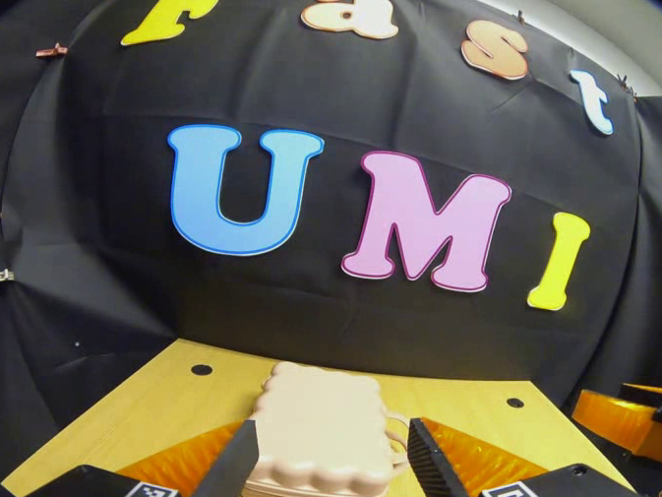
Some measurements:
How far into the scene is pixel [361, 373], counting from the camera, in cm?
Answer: 77.7
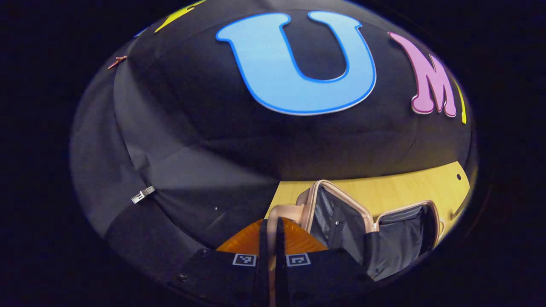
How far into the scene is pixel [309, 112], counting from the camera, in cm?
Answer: 27.4
